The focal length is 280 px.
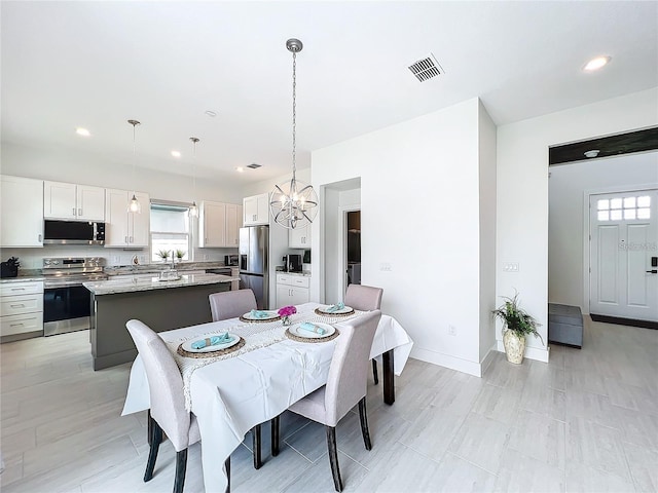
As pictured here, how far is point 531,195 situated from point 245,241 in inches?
188

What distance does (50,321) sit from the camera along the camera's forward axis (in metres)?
4.16

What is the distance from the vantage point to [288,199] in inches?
96.2

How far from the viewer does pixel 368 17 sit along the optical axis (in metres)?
1.92

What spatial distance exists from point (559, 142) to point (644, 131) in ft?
2.59

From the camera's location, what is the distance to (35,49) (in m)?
2.22

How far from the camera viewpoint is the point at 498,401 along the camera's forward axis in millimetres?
2447

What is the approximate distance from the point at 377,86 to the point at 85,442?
3782 millimetres

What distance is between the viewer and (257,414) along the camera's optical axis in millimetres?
1385

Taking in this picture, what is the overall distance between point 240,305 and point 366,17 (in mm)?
2492

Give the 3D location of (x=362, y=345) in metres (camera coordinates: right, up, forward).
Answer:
(0.20, -0.61, 1.70)

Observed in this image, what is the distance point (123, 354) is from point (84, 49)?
10.0 ft

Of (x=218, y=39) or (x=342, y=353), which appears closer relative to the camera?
(x=342, y=353)

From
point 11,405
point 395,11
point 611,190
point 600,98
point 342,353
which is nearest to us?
point 342,353

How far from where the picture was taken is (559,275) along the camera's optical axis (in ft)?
18.2

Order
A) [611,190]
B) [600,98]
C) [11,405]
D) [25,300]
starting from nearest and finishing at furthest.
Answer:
[11,405] → [600,98] → [25,300] → [611,190]

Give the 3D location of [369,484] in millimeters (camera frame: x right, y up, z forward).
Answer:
(235, -1378, 1606)

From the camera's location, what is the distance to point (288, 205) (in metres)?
2.56

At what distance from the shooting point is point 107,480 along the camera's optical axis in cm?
164

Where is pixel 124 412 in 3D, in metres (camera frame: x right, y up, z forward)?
(-1.29, -1.05, 1.75)

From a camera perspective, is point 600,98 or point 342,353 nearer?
point 342,353

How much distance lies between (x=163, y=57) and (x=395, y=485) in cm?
351

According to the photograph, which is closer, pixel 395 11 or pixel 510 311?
pixel 395 11
